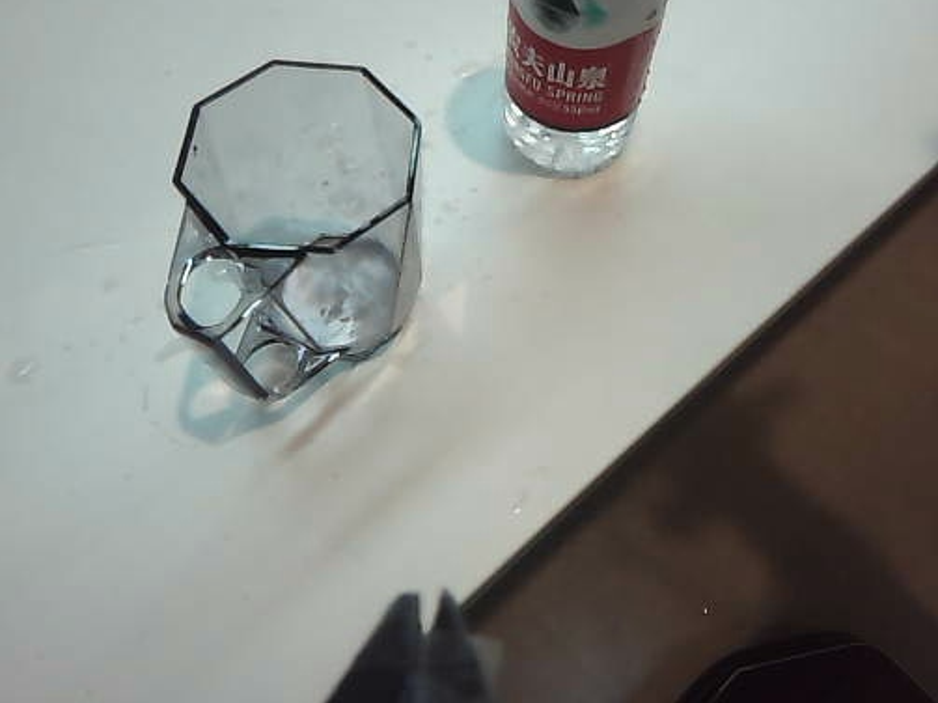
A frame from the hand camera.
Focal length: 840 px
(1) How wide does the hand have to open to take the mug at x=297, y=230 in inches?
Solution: It measures about 3.2 in.
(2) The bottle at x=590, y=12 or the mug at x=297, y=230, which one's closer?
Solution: Looks like the bottle.
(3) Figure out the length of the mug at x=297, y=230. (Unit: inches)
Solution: around 5.3 in
